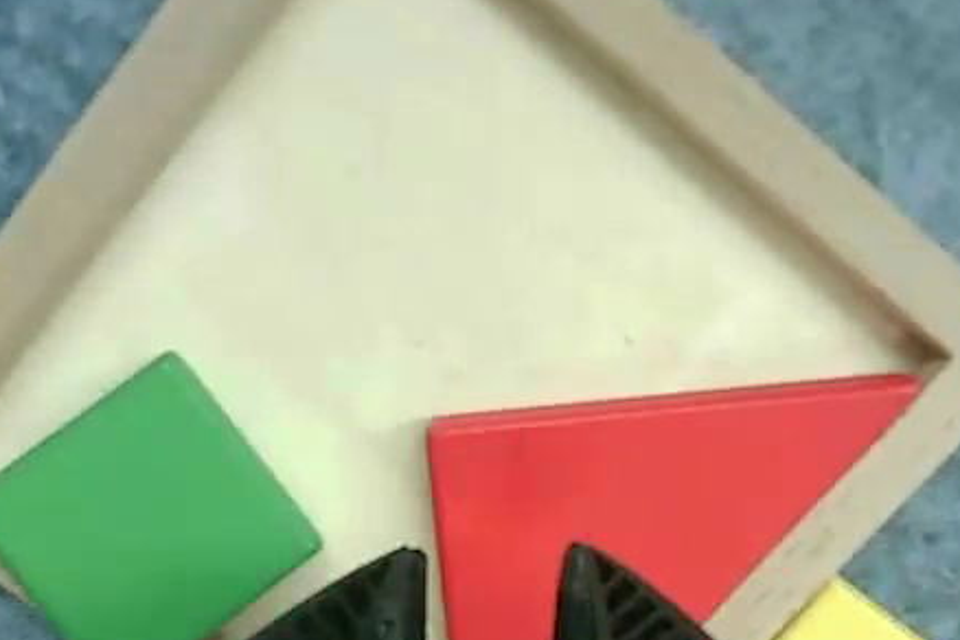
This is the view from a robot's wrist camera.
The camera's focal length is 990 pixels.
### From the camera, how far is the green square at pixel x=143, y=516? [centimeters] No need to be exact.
14

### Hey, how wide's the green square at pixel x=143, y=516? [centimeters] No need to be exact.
4

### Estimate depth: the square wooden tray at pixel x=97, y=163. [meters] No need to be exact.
0.13

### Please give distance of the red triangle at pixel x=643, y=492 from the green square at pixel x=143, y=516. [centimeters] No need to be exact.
7

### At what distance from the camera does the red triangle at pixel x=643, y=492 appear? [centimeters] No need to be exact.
14

